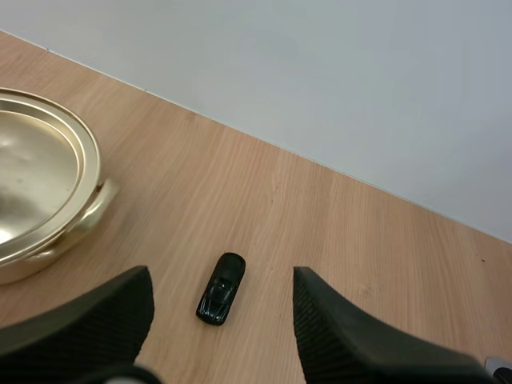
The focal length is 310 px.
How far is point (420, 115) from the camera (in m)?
0.358
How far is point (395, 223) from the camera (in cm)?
42.2
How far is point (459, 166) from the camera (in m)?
0.394
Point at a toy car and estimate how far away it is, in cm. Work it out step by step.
Location: (222, 292)
Opposite edges: (207, 323), (235, 253)
Apparent size = √((235 - 207)² + (323 - 253)²) = 75 px
True size ≈ 6.8 cm
Depth = focal length × true size / apparent size = 310 × 6.8 / 75 = 28.1 cm
